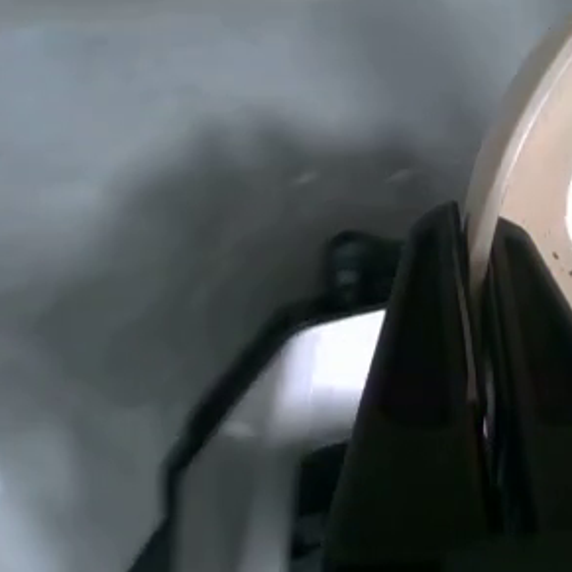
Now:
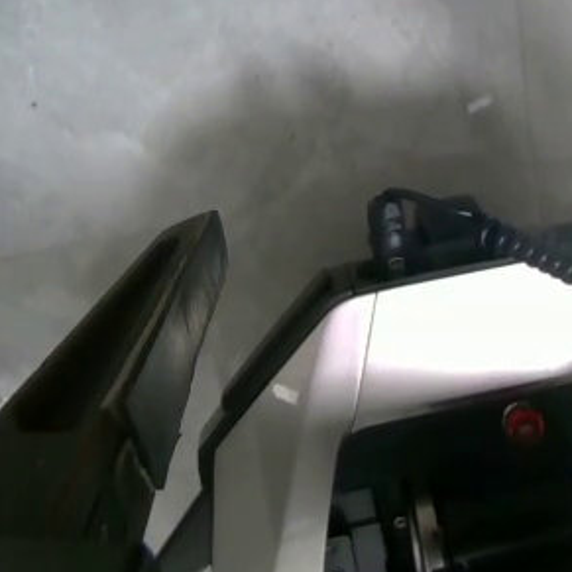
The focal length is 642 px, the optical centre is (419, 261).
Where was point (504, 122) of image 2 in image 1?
[436, 175]
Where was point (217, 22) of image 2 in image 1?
[174, 83]
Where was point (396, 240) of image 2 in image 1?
[350, 276]
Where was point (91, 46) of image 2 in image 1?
[52, 102]
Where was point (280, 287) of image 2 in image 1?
[229, 329]
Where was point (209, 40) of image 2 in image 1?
[166, 98]
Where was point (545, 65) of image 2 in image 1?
[472, 125]
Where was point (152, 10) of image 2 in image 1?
[113, 71]
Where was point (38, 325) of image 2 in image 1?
out of view
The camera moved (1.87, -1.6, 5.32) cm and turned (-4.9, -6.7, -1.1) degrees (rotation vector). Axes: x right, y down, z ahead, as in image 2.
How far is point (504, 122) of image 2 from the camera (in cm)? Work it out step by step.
Same point in image 1: (436, 175)
Lens distortion: small
Without the rotation = (436, 175) rotated by (4.9, 6.7, 1.1) degrees = (515, 118)
Shift in x = 515 - 504 = 11 px
Pixels from centre = 515 - 419 = 96 px
Depth = (focal length * move right - pixels from centre * move ahead) / shift = (642 * 1.87 - 96 * 5.32) / 11 = (1200.54 - 510.72) / 11 = 689.82 / 11 = 62.7 cm
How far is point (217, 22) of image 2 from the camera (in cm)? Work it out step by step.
Same point in image 1: (174, 83)
Lens distortion: small
Without the rotation = (174, 83) rotated by (4.9, 6.7, 1.1) degrees = (255, 26)
Shift in x = 255 - 217 = 38 px
Pixels from centre = 255 - 419 = -164 px
Depth = (focal length * move right - pixels from centre * move ahead) / shift = (642 * 1.87 - (-164) * 5.32) / 38 = (1200.54 - (-872.48)) / 38 = 2073.02 / 38 = 54.6 cm
